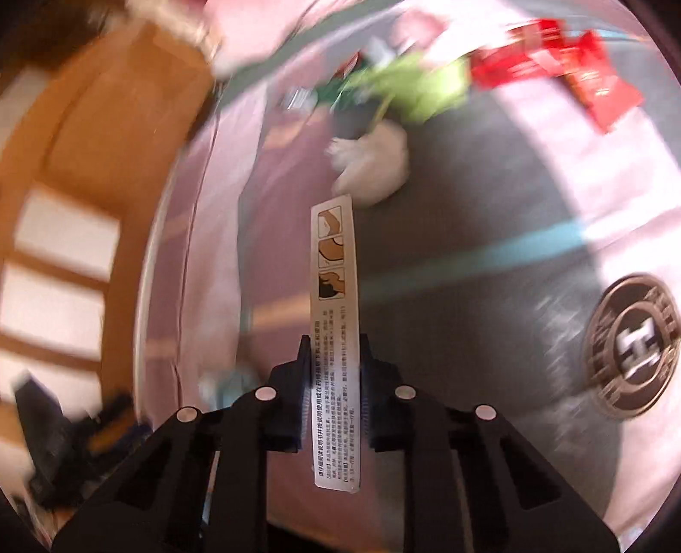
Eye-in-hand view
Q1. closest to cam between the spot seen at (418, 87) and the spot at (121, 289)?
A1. The spot seen at (418, 87)

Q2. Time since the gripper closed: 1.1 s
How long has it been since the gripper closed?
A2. It has been 1.1 s since the gripper closed.

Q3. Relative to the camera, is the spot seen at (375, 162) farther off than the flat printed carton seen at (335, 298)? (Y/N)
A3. Y

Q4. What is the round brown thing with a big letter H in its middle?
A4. A round logo or badge

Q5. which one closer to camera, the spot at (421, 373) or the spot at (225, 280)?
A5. The spot at (421, 373)

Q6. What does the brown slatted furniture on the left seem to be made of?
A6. It seems to be made of wood.

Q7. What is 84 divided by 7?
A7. 12

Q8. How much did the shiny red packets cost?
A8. I can't tell their price from the photo.

